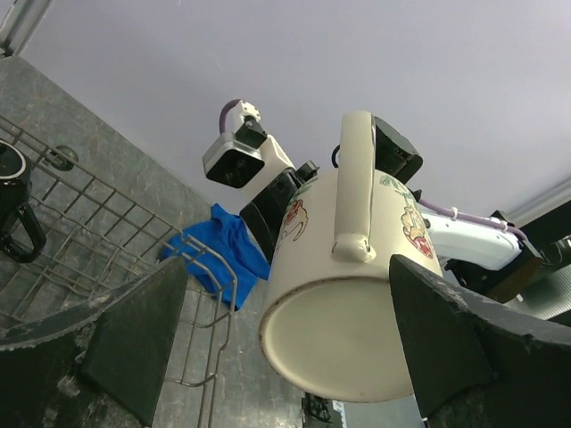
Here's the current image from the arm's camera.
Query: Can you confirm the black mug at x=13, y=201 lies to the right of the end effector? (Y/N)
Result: N
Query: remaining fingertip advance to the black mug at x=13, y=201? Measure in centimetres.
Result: 13.9
